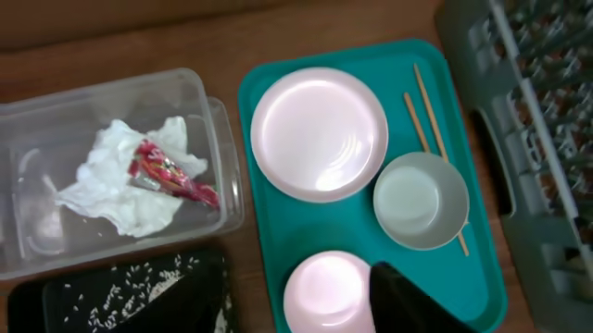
Prompt: To start with the rightmost of the two items in the image, which should the arm pick up, the small cup @ (421,197) or the red wrapper @ (155,171)?
Response: the small cup

Prompt: On a mirror-reversed display of this view, which side of the small cup @ (421,197) would the red wrapper @ (155,171) show up on, left or right?
Response: right

